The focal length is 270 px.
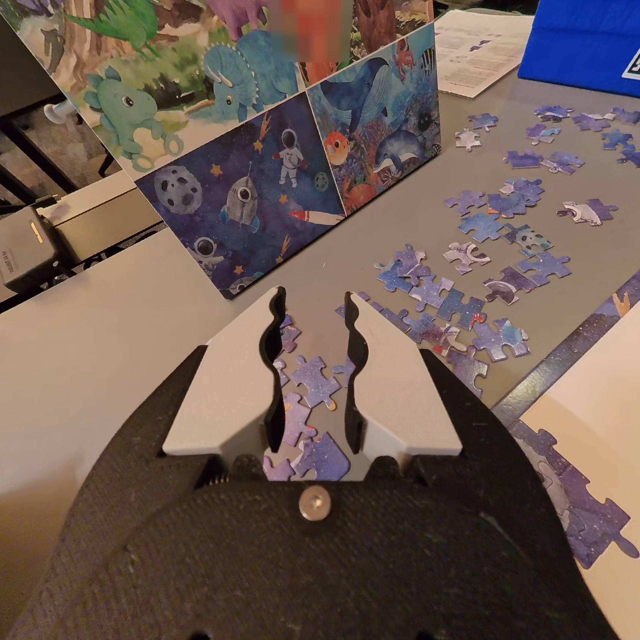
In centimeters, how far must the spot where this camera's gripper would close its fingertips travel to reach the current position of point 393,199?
19.8

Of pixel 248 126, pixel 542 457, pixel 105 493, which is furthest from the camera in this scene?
pixel 248 126

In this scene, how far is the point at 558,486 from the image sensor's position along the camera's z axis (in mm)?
154

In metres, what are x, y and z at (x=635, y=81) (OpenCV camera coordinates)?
(0.366, -0.277, 0.312)

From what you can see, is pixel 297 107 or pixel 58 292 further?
pixel 58 292

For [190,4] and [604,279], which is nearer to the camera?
[190,4]

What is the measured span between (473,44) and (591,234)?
0.437 meters

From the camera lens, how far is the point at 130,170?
0.177 m

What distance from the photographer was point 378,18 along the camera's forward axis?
0.727 feet

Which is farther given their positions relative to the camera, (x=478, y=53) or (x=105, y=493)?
(x=478, y=53)

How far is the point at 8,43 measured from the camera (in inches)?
5.78

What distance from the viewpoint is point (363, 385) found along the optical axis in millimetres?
80

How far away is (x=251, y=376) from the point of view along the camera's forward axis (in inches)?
3.24

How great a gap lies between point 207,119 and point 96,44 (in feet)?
0.200

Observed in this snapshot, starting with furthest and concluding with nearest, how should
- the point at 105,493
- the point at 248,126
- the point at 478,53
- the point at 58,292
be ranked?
the point at 478,53 > the point at 58,292 > the point at 248,126 > the point at 105,493

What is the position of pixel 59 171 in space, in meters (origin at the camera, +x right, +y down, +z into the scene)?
(-1.344, -0.767, 1.384)

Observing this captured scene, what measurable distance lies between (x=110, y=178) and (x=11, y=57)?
283 mm

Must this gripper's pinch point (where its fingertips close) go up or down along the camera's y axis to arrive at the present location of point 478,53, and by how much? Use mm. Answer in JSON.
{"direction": "up", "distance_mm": 407}

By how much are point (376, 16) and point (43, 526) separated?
0.453 metres

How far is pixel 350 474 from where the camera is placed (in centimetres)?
17.1

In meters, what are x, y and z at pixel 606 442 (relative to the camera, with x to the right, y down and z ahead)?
(0.171, 0.074, 0.161)

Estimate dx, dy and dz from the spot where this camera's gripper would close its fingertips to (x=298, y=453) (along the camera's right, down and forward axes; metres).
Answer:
(-0.014, 0.104, 0.028)

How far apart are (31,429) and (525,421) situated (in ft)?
1.200

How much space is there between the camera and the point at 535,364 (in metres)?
0.189

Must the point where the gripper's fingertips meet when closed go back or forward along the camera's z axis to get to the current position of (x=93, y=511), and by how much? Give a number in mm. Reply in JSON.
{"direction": "back", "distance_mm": 101}

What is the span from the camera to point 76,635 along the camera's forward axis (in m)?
0.037
